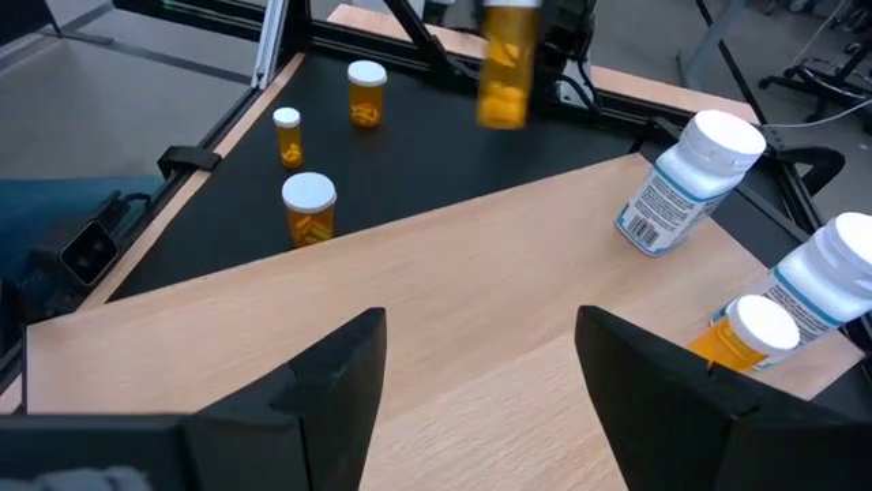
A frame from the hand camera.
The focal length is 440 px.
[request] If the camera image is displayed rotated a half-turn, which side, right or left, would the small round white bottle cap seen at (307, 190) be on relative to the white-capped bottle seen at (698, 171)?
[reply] right
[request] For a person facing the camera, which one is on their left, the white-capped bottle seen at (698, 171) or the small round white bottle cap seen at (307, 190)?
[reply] the white-capped bottle
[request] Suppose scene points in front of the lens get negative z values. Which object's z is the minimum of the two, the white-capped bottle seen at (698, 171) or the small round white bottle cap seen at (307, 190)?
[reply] the small round white bottle cap
